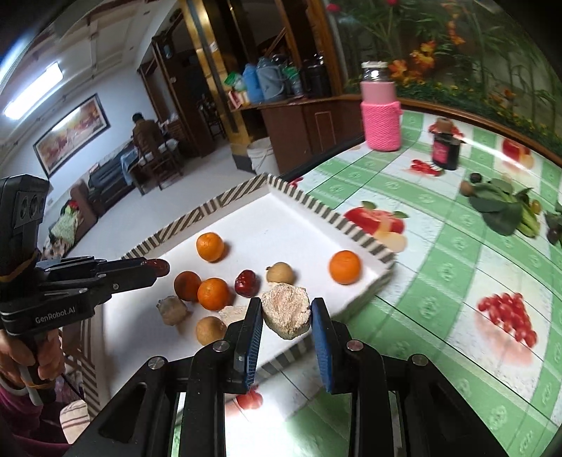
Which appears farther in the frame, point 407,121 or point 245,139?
point 245,139

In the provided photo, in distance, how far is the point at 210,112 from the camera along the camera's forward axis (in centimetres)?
351.5

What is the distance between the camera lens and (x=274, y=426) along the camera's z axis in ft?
0.41

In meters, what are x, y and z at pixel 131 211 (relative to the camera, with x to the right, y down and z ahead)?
(-2.252, -0.573, 2.609)

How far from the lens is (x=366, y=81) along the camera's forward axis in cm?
29.0

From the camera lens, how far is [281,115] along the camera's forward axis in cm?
131.7

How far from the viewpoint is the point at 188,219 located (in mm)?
274

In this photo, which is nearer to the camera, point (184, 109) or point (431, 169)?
point (431, 169)

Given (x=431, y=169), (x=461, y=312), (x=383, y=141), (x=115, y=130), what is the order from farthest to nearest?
(x=115, y=130) > (x=383, y=141) > (x=431, y=169) > (x=461, y=312)

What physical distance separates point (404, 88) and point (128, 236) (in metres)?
2.87

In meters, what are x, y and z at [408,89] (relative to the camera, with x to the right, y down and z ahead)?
(0.677, -0.864, 0.782)

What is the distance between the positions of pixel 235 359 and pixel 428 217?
27.1 cm

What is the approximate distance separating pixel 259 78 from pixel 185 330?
1636 millimetres

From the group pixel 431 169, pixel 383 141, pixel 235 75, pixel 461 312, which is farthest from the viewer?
pixel 235 75

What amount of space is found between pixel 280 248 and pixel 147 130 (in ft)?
10.37

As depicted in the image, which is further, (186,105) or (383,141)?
(186,105)

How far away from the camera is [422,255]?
0.20 meters

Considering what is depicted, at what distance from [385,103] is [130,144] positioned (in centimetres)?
435.0

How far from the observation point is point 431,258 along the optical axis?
0.19 m

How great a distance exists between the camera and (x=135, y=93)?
280.6 centimetres

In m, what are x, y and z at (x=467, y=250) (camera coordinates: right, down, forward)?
(0.210, 0.001, 0.181)

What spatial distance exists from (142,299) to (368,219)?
12.06 inches

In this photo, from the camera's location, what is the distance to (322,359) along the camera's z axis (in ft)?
0.26
